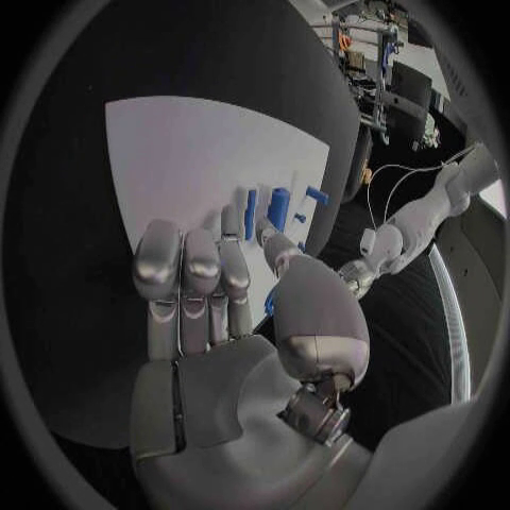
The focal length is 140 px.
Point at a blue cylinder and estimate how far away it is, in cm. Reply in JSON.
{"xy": [276, 213], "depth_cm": 16.8}
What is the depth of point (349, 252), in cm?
129.5
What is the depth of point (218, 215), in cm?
14.0
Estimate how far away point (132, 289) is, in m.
0.10
